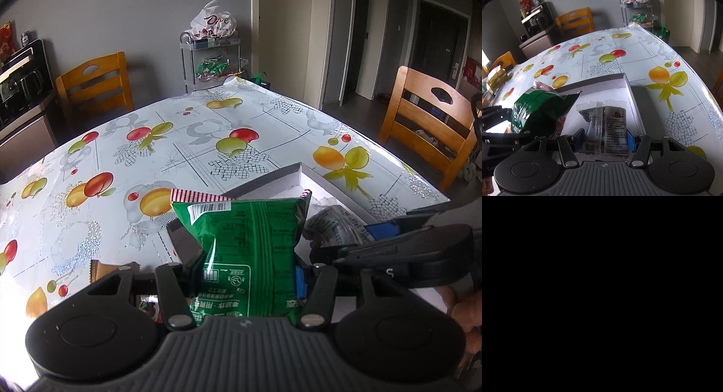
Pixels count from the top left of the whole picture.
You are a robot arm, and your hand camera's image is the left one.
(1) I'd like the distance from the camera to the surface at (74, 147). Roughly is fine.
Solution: 42 cm
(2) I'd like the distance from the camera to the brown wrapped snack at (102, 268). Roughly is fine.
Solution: 19 cm
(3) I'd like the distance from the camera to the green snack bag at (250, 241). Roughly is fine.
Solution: 13 cm
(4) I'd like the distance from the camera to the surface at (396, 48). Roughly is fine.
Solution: 219 cm
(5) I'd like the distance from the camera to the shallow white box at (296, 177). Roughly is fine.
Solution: 30 cm
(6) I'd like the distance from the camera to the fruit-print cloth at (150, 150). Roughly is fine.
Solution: 38 cm
